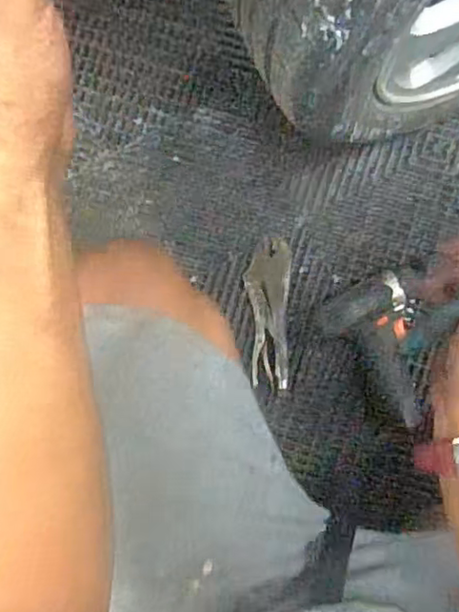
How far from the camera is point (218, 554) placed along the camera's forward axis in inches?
18.46

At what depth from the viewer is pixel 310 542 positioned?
0.499 metres

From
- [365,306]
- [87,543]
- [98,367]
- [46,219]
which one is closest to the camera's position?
[46,219]

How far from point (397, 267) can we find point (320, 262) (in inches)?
4.11

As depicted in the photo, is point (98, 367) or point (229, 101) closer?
point (98, 367)

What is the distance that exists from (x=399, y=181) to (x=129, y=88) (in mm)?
391

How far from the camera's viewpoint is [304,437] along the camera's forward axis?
2.645 ft

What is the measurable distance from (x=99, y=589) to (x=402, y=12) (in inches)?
16.66

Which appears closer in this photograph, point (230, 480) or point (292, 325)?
point (230, 480)

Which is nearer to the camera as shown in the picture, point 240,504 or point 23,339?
point 23,339

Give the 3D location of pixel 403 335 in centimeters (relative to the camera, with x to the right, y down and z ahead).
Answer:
(22.0, 3.8, 76.3)

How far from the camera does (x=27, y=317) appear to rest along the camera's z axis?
0.935 ft

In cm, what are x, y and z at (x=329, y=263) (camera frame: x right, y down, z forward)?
(13.6, -5.6, 83.1)

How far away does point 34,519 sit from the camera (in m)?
0.302

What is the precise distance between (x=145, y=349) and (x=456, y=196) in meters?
0.530

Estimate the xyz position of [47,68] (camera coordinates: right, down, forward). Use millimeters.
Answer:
(-71, -92, 249)

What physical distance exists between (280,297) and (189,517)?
1.316 feet

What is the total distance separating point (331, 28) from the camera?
0.452 m

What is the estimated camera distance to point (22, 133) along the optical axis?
25.7 cm

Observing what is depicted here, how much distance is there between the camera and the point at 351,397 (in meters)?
0.797

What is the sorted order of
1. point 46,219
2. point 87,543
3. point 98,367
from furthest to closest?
point 98,367 → point 87,543 → point 46,219

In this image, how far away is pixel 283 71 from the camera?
526 millimetres

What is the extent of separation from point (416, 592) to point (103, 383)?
29.5 cm
